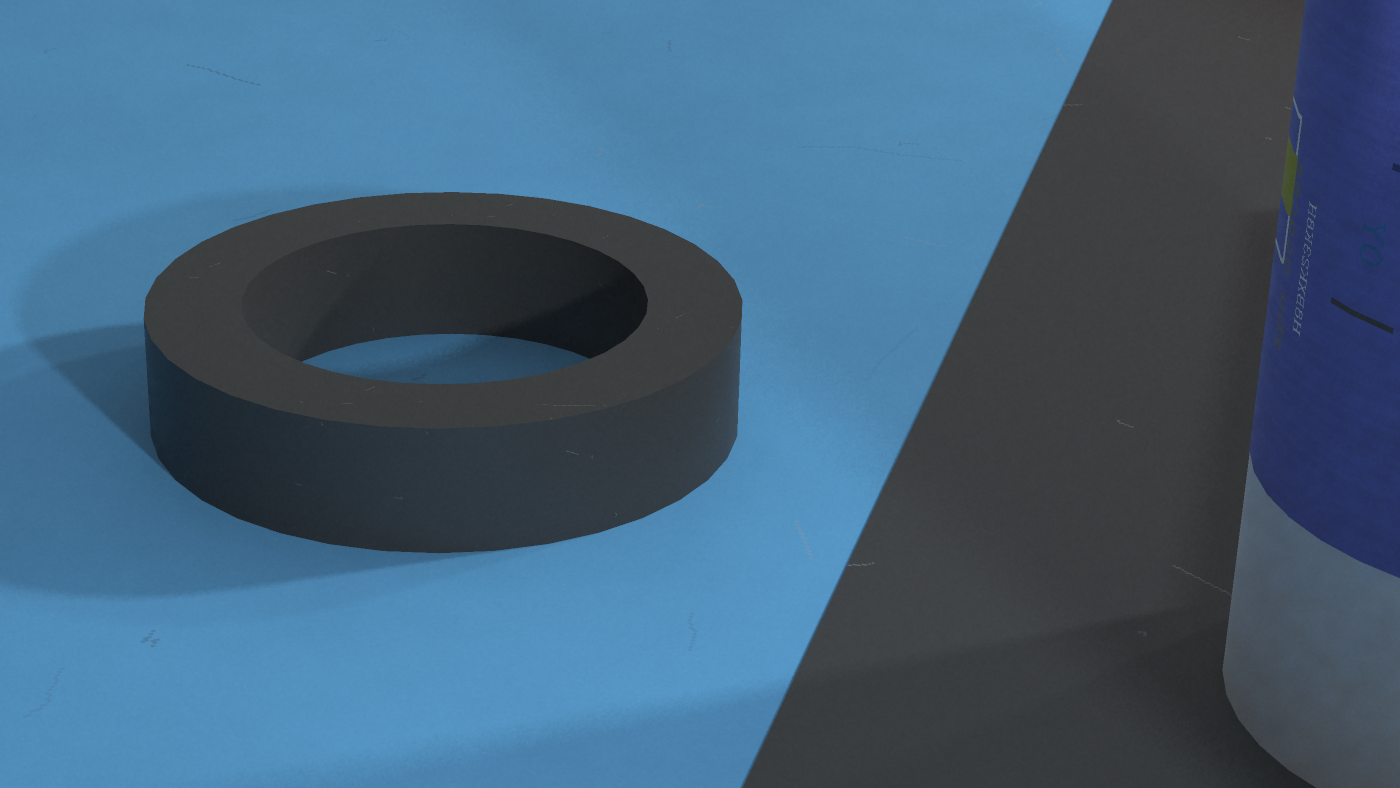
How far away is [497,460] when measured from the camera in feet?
1.565

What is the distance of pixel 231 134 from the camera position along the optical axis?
67.1 centimetres

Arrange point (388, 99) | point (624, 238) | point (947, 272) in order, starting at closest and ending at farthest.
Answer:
point (624, 238) → point (947, 272) → point (388, 99)

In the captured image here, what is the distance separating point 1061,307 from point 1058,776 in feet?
0.600

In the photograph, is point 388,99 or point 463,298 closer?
point 463,298

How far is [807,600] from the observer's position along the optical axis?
0.472 m

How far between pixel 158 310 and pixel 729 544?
11.6 cm

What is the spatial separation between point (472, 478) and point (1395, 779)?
0.162 metres

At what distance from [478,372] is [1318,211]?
0.203 m

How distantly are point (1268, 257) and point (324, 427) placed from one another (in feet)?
0.787

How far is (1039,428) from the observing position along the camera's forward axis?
0.534 meters

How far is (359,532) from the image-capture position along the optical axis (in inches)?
19.00

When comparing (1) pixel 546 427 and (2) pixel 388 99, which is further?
(2) pixel 388 99

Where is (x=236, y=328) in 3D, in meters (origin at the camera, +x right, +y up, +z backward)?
(-0.085, 0.012, -0.508)

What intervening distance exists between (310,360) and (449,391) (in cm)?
7.6

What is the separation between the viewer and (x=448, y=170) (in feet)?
2.142

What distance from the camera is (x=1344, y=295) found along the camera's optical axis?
15.57 inches

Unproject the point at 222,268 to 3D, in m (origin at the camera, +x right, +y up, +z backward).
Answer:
(-0.091, 0.024, -0.533)

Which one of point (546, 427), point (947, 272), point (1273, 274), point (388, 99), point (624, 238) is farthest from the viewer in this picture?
point (388, 99)

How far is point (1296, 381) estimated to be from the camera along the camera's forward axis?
410mm

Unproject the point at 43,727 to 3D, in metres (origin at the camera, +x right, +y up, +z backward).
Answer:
(-0.101, -0.051, -0.429)

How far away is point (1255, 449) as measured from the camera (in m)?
0.430
